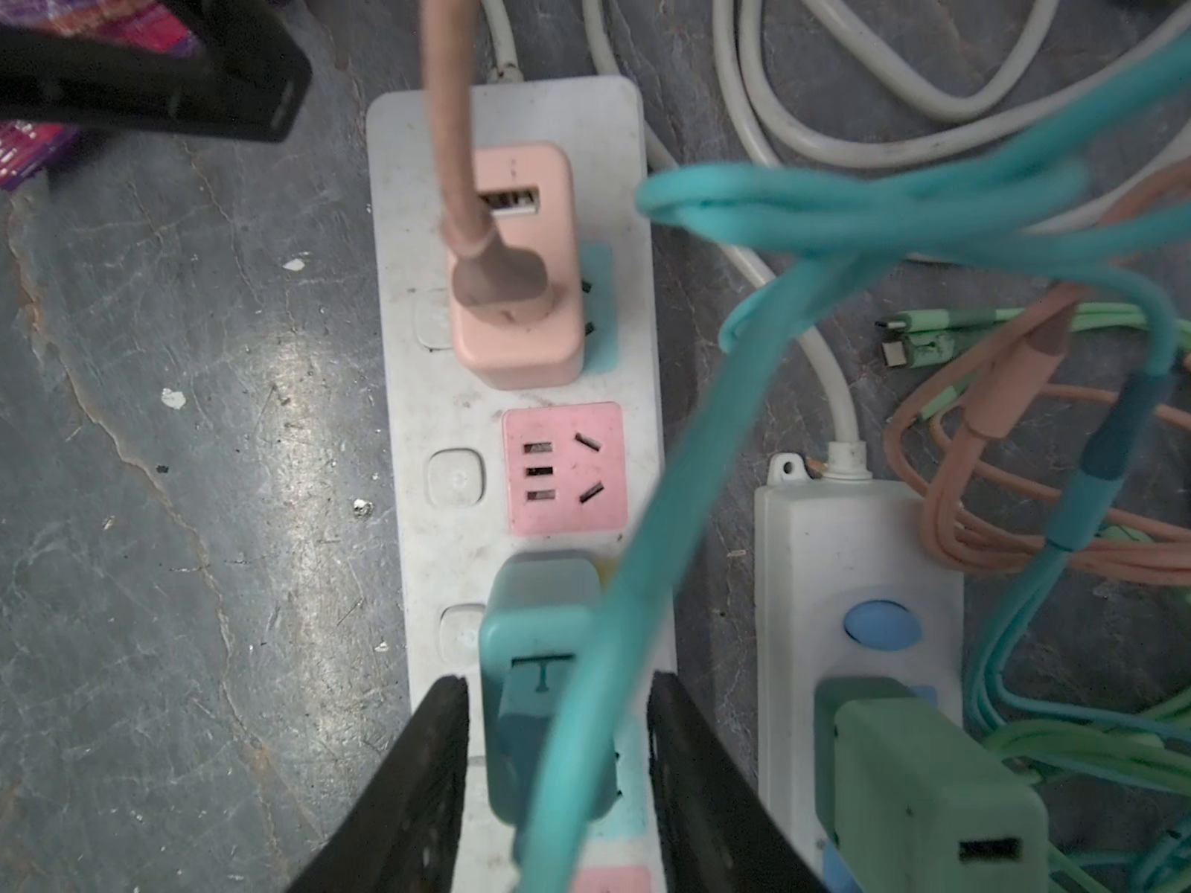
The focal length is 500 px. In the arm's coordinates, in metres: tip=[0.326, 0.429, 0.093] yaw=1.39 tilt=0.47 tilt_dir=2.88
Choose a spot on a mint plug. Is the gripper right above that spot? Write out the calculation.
Mint plug: pixel (923, 803)
Going straight down, the gripper lands at: (554, 590)
Gap right in the picture ~ 0.074 m
Gap up in the picture ~ -0.019 m
Picture right, in the arm's axes = (cos(yaw), sin(yaw)) = (cos(1.39), sin(1.39)) = (0.180, 0.984)
Picture up, in the arm's axes = (-sin(yaw), cos(yaw)) = (-0.984, 0.180)
Move = gap right * picture right + gap up * picture up = 0.074 * (0.180, 0.984) + (-0.019) * (-0.984, 0.180) = (0.032, 0.069) m
Target = tip + move = (0.326, 0.429) + (0.032, 0.069) = (0.358, 0.498) m
Distance to move = sqrt(0.032**2 + 0.069**2) = 0.076 m
Lined up (within 0.02 m)? 0.076 >= 0.02, so no
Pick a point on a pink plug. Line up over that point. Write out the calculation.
Pink plug: pixel (520, 355)
Going straight down, the gripper lands at: (554, 590)
Gap right in the picture ~ -0.009 m
Gap up in the picture ~ 0.066 m
Picture right, in the arm's axes = (cos(yaw), sin(yaw)) = (cos(1.39), sin(1.39)) = (0.180, 0.984)
Picture up, in the arm's axes = (-sin(yaw), cos(yaw)) = (-0.984, 0.180)
Move = gap right * picture right + gap up * picture up = -0.009 * (0.180, 0.984) + 0.066 * (-0.984, 0.180) = (-0.067, 0.003) m
Target = tip + move = (0.326, 0.429) + (-0.067, 0.003) = (0.259, 0.432) m
Distance to move = sqrt((-0.067)**2 + 0.003**2) = 0.067 m
Lined up already (within 0.02 m)? 0.067 >= 0.02, so no
